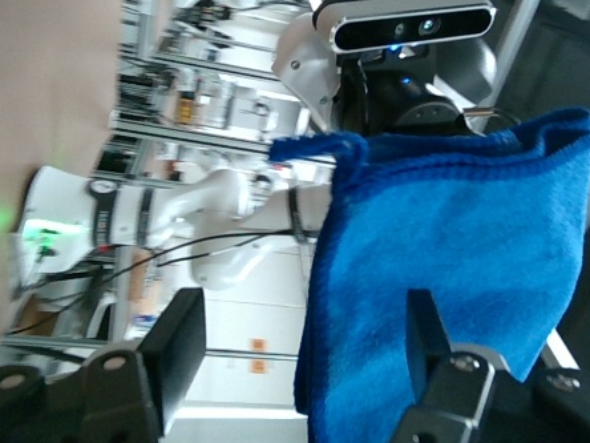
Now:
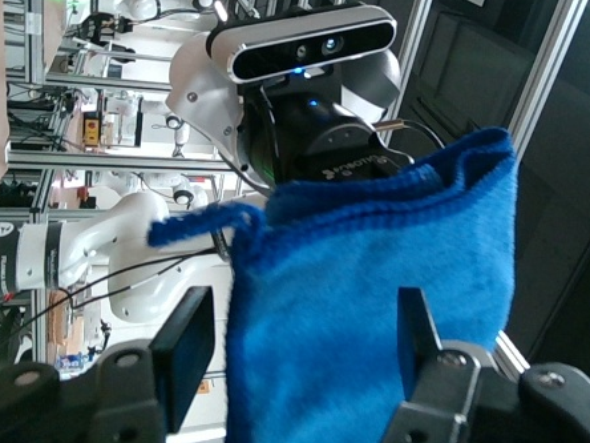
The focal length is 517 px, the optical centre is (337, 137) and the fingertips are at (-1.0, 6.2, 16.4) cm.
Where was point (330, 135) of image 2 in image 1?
[418, 110]
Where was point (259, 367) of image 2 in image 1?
[341, 299]
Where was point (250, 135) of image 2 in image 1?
[344, 106]
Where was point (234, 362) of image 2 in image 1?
[319, 290]
